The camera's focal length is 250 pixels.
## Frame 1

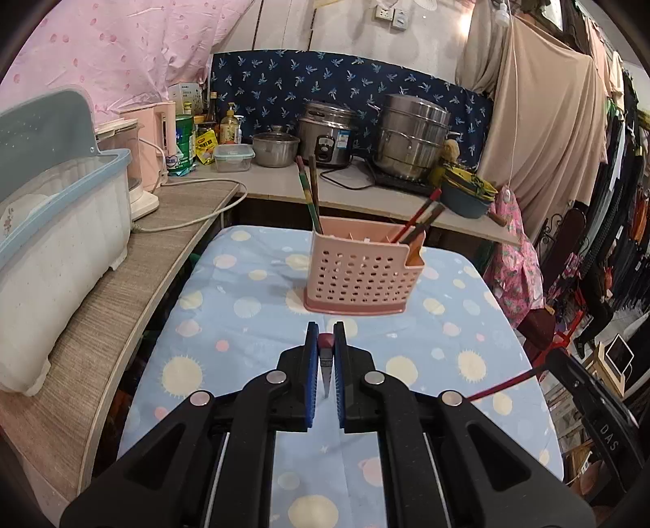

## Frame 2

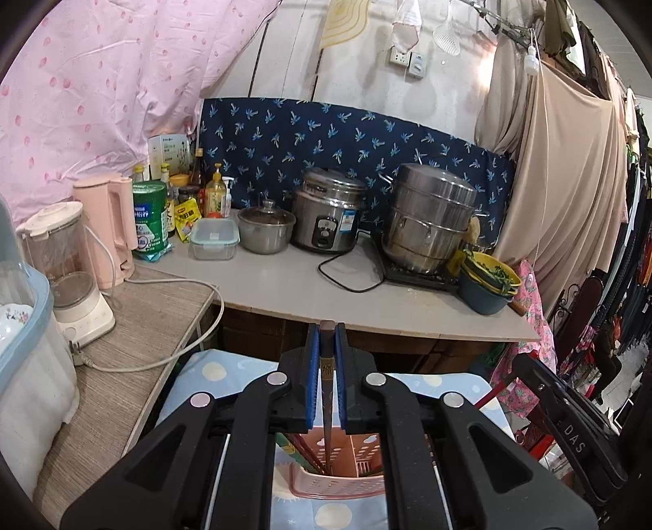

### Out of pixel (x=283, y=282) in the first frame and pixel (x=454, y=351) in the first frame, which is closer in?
Pixel (x=454, y=351) in the first frame

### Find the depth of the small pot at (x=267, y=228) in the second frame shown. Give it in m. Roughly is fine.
0.72 m

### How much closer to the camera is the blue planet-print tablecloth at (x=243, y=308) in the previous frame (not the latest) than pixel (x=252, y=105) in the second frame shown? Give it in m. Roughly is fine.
0.45 m

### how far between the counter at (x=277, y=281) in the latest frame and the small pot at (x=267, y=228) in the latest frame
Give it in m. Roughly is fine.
0.17 m

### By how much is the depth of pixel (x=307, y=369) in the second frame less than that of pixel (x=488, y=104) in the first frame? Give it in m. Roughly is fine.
0.82 m

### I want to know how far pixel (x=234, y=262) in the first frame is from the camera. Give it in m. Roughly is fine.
0.48 m

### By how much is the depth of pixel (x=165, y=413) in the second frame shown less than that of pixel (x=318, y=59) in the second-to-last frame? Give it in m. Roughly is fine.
0.57 m

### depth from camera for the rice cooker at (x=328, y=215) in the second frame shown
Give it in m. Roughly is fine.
0.77 m

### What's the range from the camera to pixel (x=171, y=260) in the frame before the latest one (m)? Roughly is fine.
0.36 m

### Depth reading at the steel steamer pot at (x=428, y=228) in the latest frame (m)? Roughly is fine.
0.68 m

